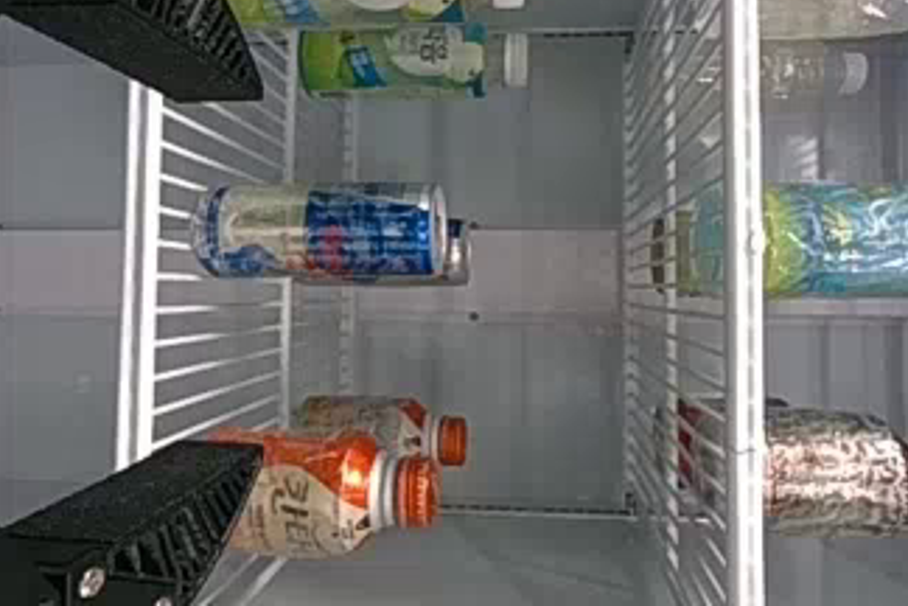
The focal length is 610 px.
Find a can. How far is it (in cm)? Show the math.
Position in the image: (326, 231)
Edge pixels: (319, 183), (319, 276)
Apparent span = 276 - 183 = 93 px
Actual span ≈ 5.1 cm
Distance = focal length * actual span / apparent span = 610 * 5.1 / 93 = 33.5 cm
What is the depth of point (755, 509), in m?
0.259
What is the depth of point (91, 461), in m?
0.648
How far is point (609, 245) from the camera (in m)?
0.599
